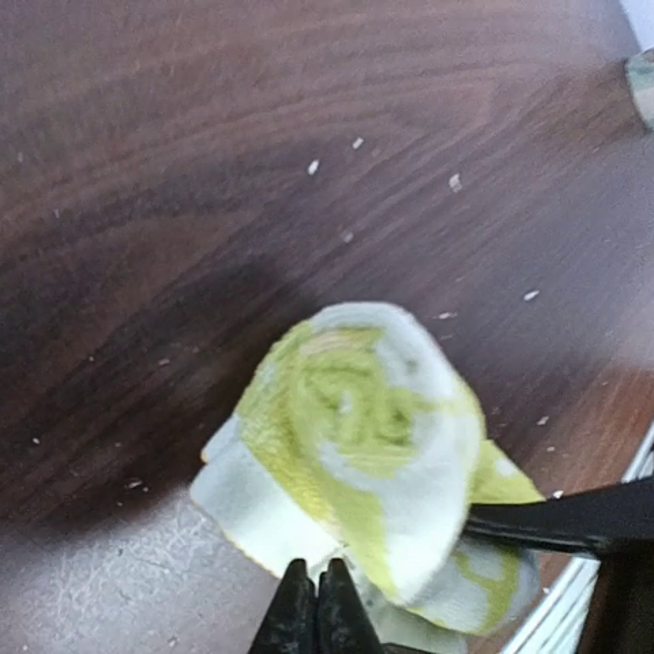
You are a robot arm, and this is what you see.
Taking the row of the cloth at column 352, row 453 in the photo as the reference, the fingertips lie below it.
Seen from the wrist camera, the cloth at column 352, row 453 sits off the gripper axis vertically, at 0.024 meters up.
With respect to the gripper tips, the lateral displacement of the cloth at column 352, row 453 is 0.008 meters right.
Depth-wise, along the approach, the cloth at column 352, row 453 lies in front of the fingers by 0.016 meters.
